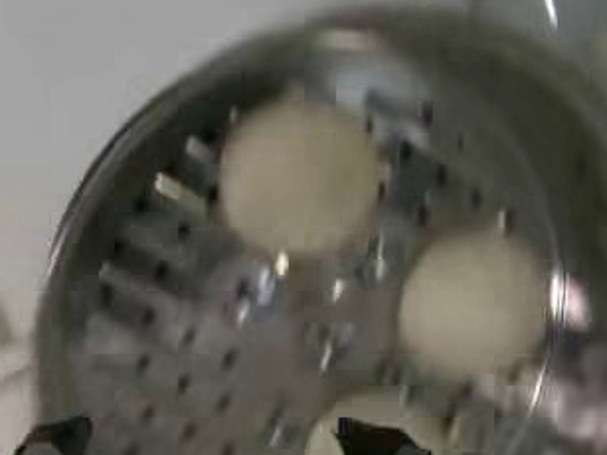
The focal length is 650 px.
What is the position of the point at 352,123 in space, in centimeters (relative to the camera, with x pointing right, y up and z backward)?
(2.1, 4.7, -31.1)

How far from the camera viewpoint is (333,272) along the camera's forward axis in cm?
34.1

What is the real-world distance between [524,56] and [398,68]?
65 mm

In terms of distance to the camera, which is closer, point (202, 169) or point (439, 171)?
point (202, 169)

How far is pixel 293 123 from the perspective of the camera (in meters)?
0.297

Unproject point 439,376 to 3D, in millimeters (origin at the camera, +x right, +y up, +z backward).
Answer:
(73, -82, -366)

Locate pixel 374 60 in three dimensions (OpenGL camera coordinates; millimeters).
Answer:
(32, 79, -327)

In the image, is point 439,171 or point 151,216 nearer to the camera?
point 151,216

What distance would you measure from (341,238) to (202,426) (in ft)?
0.402

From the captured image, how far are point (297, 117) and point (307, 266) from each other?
0.256 feet

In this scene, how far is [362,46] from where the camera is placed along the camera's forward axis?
0.998 ft

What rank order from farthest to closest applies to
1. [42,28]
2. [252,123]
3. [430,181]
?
[42,28] > [430,181] > [252,123]

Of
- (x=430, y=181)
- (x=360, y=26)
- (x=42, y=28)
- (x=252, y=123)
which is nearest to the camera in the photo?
(x=360, y=26)

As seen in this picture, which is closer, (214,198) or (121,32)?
(214,198)

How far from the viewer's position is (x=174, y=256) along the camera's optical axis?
315 mm

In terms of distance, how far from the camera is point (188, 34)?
17.85 inches

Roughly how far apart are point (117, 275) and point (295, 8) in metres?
0.260

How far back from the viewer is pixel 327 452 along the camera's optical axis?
0.324 m

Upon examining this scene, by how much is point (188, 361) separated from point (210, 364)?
0.012 meters

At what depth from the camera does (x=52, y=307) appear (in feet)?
0.820

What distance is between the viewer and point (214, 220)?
32.0 cm

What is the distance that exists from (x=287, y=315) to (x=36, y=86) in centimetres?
23.8

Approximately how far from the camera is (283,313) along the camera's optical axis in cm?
33.5
